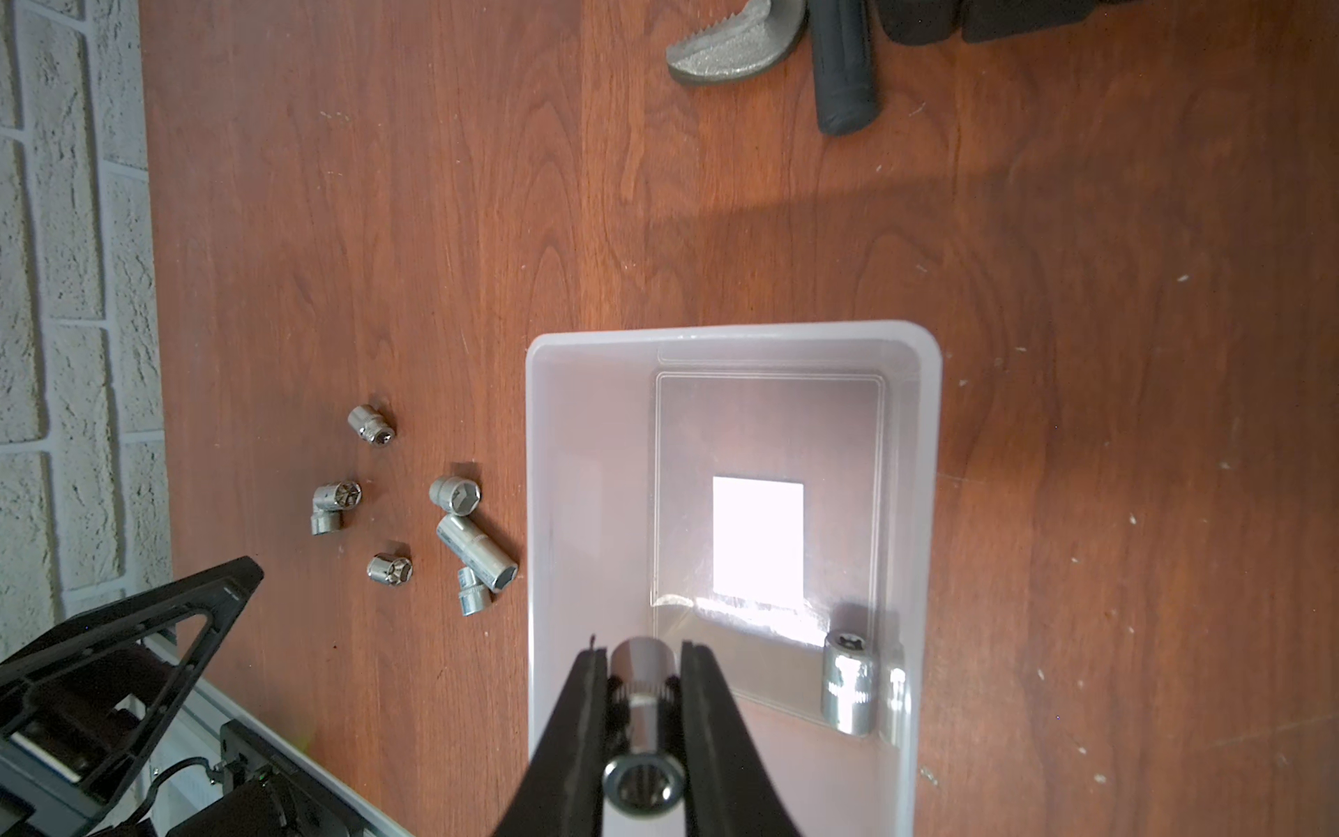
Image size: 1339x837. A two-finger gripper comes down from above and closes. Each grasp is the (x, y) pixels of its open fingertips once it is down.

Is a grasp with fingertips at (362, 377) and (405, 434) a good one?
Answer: No

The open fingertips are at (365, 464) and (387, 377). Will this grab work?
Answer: Yes

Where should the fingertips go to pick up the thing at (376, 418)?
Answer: [[370, 446], [386, 398]]

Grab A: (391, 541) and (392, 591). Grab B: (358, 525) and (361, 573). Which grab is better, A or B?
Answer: A

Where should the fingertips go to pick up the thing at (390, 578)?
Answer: [[393, 537], [394, 596]]

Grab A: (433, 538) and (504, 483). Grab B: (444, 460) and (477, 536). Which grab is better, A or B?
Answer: A

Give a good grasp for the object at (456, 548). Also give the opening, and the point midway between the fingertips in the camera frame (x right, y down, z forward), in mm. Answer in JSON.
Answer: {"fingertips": [[449, 456], [516, 598]], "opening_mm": 84, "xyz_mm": [-91, 58, 259]}

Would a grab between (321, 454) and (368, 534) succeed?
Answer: Yes

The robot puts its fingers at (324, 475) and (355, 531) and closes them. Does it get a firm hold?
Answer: Yes

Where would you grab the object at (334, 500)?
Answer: [[326, 476], [351, 530]]

